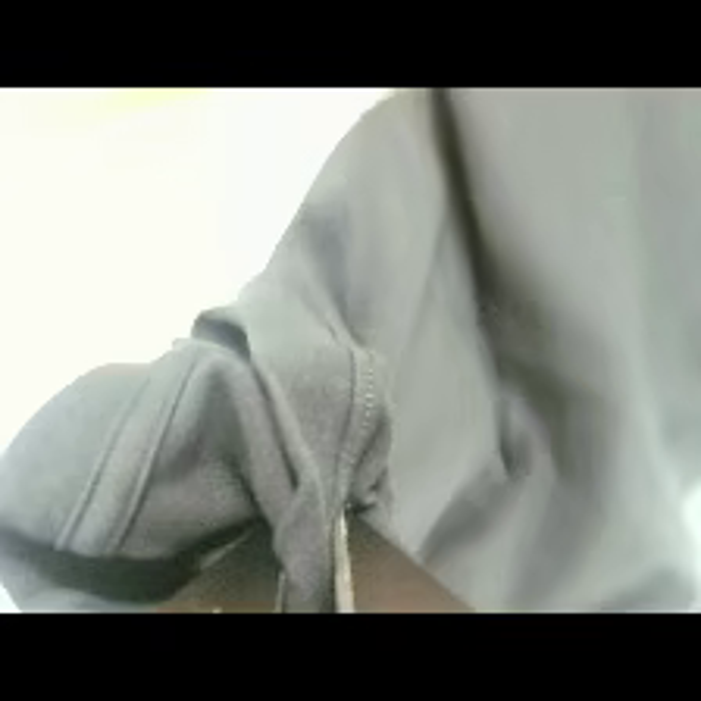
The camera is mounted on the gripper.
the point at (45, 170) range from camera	34.7cm
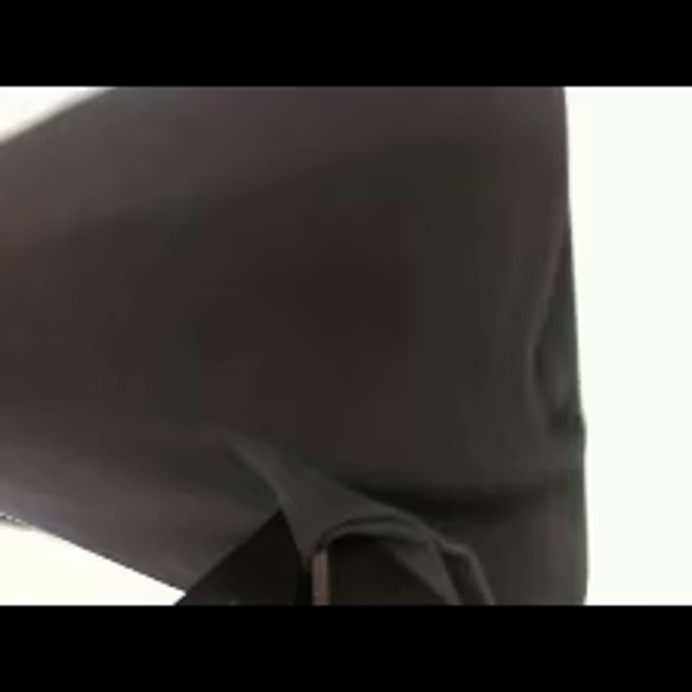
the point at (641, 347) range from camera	19.7cm
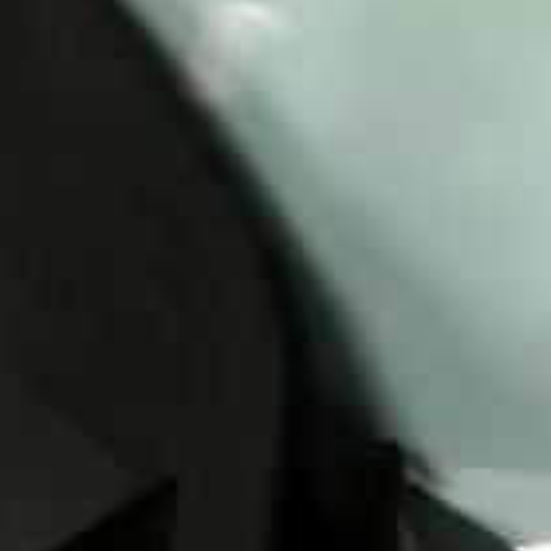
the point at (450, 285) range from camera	14.8cm
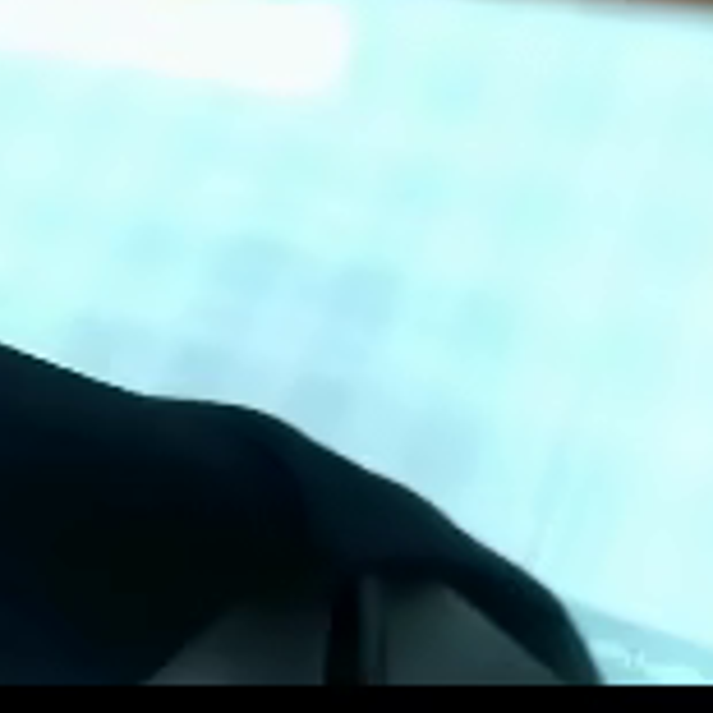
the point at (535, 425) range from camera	56.9cm
